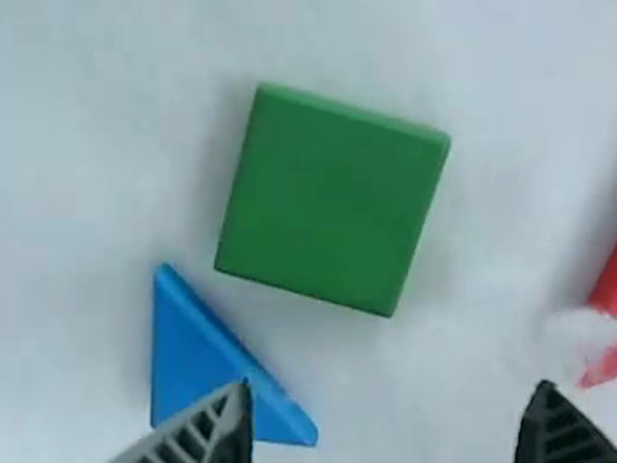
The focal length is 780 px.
1. Let me know the depth of the green square at (334, 197). Measure in centimeters. Leave out the unit.
14
2. what is distance between pixel (574, 90) and the small blue triangle at (197, 355)
Measure in centimeters. Leave out the unit.
9
3. Need depth of the small blue triangle at (197, 355) from the camera. Measure in centimeters. Leave out the unit.
15
4. I'd like the distance from the camera to pixel (507, 215). Measure in centimeters. Leave out the unit.
15
5. If I'm looking through this camera, how far away is pixel (388, 244) in centimeters? Leave out the unit.
14
6. what is distance of pixel (593, 37) to the camera
Measure in centimeters. Leave out the unit.
14
7. At what distance from the camera does pixel (166, 132) appear in centimeters? Leave out the unit.
15
8. Measure pixel (280, 389) to pixel (507, 215), straight line. Measure in centimeters. Leave out the unit.
6
